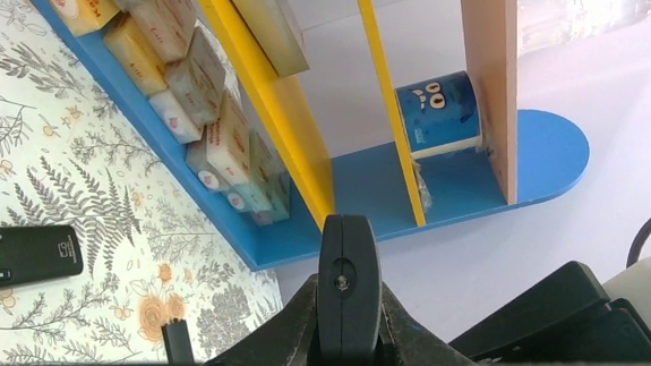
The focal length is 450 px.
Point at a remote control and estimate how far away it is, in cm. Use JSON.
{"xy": [36, 254], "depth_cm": 30.0}
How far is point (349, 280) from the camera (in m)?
0.092
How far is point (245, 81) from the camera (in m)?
0.445
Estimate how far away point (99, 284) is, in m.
0.368
